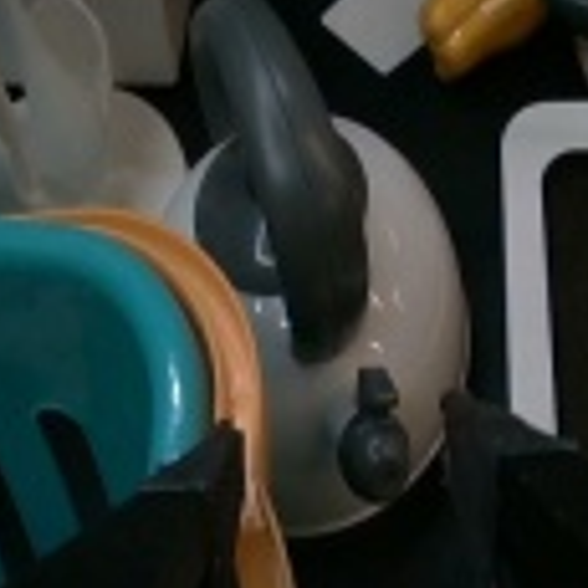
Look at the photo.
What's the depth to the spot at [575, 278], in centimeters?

29.0 centimeters

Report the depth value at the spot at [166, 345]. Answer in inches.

6.9 inches

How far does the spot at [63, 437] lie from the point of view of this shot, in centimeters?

22.6 centimeters

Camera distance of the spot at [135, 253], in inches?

7.4 inches

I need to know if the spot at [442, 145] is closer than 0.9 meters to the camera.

yes

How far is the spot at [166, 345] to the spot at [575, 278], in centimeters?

17.4 centimeters

